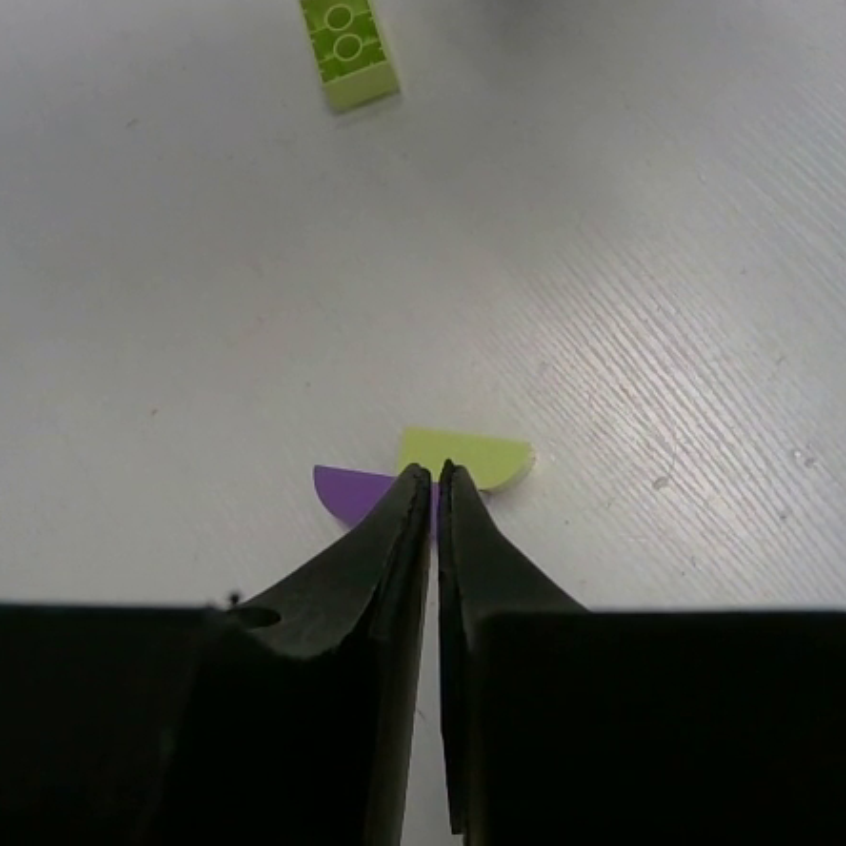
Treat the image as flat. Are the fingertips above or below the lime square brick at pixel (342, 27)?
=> Below.
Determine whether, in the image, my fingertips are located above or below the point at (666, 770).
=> Above.
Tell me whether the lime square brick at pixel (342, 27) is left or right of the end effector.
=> Left.
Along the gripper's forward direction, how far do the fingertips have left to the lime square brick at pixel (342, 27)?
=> About 26 centimeters.
